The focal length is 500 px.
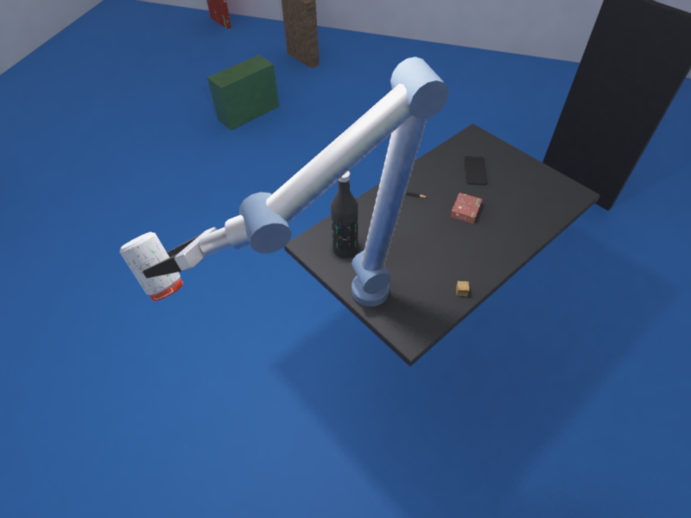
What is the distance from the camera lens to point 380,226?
46.04 inches

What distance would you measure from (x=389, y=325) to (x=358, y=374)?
2.741 ft

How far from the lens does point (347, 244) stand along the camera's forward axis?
1436 millimetres

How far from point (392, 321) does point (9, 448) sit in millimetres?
1656

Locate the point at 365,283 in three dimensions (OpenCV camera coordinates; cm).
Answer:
(5.3, 6.4, 128.7)

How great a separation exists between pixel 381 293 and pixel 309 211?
143.5 cm

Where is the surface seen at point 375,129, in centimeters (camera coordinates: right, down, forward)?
(5.5, -23.7, 91.2)

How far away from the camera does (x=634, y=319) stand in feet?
7.410

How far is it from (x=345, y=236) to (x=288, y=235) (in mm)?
495

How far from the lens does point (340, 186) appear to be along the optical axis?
4.239 ft

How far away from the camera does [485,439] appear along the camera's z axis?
192.8 centimetres

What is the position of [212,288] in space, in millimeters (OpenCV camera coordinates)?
(-642, 144, 2403)

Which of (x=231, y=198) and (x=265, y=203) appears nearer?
(x=265, y=203)

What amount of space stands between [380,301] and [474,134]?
0.852 m

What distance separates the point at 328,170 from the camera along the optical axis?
0.912m

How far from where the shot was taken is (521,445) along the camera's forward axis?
1.912 metres

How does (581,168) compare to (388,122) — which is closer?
(388,122)

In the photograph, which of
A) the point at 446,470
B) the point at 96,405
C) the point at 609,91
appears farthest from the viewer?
the point at 609,91

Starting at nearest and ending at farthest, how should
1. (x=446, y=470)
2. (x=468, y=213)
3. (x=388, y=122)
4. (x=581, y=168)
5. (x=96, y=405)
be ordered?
1. (x=388, y=122)
2. (x=468, y=213)
3. (x=446, y=470)
4. (x=96, y=405)
5. (x=581, y=168)

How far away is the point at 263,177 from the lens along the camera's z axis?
2.903m

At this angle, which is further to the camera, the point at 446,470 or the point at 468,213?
the point at 446,470

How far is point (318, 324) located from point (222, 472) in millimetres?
730

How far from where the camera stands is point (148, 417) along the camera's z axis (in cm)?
200.4
